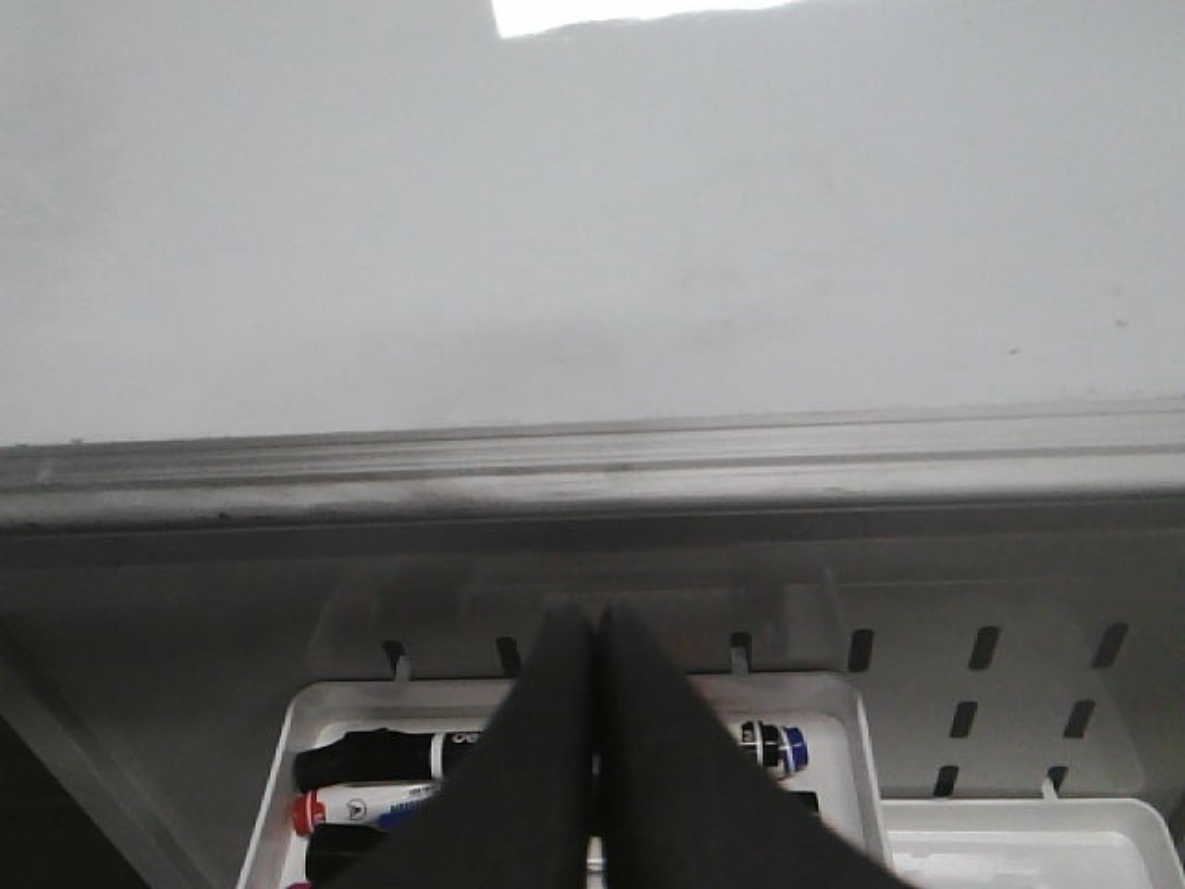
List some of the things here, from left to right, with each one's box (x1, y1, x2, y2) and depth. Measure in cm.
white plastic tray: [237, 672, 889, 889]; 31.0 cm
white plastic tray: [883, 798, 1185, 889]; 34.6 cm

